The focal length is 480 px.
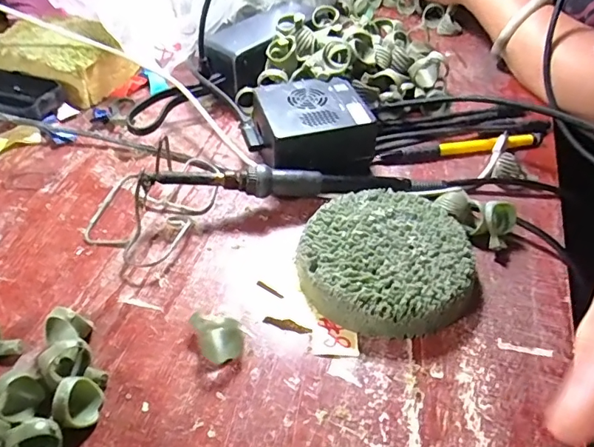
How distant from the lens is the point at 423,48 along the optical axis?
0.467 m

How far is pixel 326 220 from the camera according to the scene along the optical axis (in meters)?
0.304

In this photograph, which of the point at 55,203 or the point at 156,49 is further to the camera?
the point at 156,49

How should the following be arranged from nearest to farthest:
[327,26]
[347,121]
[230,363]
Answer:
[230,363], [347,121], [327,26]

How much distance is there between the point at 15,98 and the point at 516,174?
1.449ft

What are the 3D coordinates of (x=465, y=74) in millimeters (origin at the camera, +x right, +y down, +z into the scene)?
(172, -152, 489)

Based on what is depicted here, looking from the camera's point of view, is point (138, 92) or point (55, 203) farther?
point (138, 92)

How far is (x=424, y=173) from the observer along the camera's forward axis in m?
0.373

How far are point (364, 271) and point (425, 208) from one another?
0.232 feet

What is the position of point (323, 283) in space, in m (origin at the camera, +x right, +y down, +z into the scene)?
(0.015, 0.034, 0.271)

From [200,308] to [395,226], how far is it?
0.129 meters

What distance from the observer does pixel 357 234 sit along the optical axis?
0.290 meters

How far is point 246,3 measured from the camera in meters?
0.480

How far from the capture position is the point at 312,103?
360mm

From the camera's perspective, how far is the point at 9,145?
1.296ft

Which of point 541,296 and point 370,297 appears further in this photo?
point 541,296

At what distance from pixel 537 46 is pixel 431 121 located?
5.39 inches

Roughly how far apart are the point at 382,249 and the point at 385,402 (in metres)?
0.085

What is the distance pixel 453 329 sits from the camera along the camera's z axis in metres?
0.272

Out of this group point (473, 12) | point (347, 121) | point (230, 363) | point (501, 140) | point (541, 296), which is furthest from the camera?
point (473, 12)

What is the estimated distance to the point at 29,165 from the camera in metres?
0.383

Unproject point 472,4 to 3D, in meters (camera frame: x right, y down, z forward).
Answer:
(0.184, -0.229, 0.501)

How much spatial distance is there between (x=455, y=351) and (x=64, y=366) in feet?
0.681
